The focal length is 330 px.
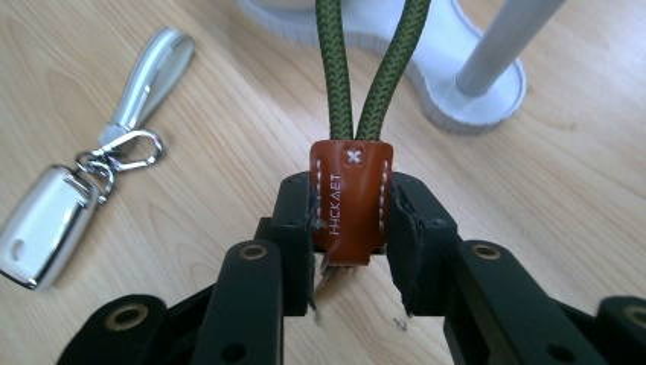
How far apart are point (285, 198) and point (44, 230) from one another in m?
0.178

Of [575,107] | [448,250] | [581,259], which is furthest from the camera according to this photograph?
[575,107]

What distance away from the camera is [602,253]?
0.594 ft

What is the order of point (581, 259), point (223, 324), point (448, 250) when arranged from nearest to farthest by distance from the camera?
point (223, 324) < point (448, 250) < point (581, 259)

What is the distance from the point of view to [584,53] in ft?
0.686

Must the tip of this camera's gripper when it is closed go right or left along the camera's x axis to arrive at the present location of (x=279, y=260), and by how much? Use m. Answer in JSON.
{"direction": "left", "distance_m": 0.018}

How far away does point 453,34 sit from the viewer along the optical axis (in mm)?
203

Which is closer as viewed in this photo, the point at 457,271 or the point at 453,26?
the point at 457,271

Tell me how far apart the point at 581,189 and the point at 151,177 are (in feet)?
0.842

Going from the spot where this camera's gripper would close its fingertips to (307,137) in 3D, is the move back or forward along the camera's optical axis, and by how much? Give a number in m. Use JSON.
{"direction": "forward", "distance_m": 0.094}

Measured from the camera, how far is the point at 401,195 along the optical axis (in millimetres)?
91

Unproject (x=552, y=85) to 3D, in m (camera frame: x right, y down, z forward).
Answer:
(0.144, -0.060, 0.205)

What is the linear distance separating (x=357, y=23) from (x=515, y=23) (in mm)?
96

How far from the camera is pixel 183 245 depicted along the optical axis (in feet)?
0.639

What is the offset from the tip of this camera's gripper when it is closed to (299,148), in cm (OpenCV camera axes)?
(-2.3, -2.7, 9.2)

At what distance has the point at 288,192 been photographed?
3.51 inches

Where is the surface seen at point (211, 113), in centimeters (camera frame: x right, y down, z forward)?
(-7.2, -4.5, 21.4)

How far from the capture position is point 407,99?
20.8 centimetres

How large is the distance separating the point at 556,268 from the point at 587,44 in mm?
145

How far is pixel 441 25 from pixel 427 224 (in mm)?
176

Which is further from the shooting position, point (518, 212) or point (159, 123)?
point (159, 123)

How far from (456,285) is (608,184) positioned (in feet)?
0.591

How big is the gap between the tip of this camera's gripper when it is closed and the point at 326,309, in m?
0.095

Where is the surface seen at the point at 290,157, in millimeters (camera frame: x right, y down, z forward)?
(-20, -15, 204)

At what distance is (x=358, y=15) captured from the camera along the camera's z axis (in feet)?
0.684

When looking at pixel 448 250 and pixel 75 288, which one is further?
pixel 75 288

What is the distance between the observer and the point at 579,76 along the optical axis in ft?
0.674
